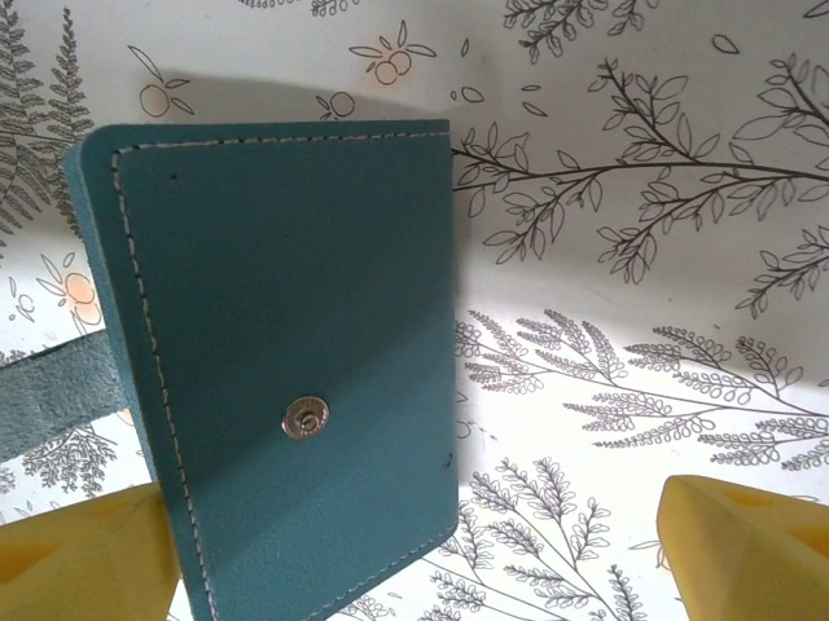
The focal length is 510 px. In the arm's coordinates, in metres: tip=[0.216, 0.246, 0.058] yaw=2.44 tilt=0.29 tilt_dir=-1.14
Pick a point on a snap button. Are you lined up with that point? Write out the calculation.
Snap button: pixel (306, 417)
Spot straight below the gripper: (459, 411)
Gap right in the picture ≈ -0.024 m
Gap up in the picture ≈ 0.014 m
Picture right, in the arm's axes = (cos(yaw), sin(yaw)) = (cos(2.44), sin(2.44)) = (-0.764, 0.645)
Picture up, in the arm's axes = (-sin(yaw), cos(yaw)) = (-0.645, -0.764)
Move = gap right · picture right + gap up · picture up = -0.024 · (-0.764, 0.645) + 0.014 · (-0.645, -0.764) = (0.009, -0.026) m
Target = tip + move = (0.216, 0.246) + (0.009, -0.026) = (0.225, 0.220) m
Length of the move = √(0.009² + (-0.026)²) = 0.028 m
Lined up (within 0.02 m)? 0.028 ≥ 0.02, so no
